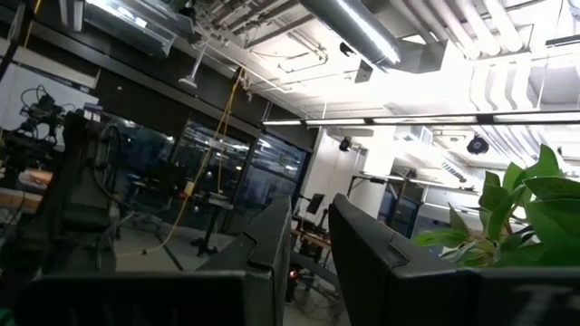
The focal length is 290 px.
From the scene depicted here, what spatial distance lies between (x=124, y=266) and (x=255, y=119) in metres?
3.11

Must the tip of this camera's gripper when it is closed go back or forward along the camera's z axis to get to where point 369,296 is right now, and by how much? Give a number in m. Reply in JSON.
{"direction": "back", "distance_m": 0.040}

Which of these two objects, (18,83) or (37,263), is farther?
(18,83)

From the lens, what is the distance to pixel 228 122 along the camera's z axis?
5.04 meters

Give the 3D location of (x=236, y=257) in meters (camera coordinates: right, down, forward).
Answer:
(-0.011, 0.021, 0.063)

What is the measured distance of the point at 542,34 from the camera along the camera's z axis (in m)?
2.21

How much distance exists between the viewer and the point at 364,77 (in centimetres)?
324.8

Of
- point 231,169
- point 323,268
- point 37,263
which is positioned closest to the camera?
point 37,263

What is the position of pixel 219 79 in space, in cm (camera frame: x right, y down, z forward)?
(-116.1, -139.1, 499.8)

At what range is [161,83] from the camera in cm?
454.7

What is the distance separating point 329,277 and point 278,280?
347.6 centimetres

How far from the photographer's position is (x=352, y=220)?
0.269ft

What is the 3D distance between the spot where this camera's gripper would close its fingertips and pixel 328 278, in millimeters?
3450

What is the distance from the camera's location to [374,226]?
0.255 feet

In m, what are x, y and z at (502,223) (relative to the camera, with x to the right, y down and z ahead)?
(0.129, 0.037, 0.176)

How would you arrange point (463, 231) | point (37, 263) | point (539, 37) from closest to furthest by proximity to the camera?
point (463, 231)
point (37, 263)
point (539, 37)

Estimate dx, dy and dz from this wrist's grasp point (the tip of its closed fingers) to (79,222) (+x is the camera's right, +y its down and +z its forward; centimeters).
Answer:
(-30.3, 6.7, 30.0)

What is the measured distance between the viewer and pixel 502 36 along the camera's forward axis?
2255mm

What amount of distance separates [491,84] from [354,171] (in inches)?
119.95

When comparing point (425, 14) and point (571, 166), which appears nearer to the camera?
point (425, 14)

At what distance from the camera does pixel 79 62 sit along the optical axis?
13.239 ft

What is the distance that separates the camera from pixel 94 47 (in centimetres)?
411.9

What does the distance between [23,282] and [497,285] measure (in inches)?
31.75

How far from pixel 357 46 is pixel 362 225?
270.0cm

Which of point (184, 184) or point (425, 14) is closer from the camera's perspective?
point (425, 14)

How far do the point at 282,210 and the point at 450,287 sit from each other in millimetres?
56

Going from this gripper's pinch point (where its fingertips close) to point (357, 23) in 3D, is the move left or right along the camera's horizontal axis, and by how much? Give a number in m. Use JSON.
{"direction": "right", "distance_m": 0.533}
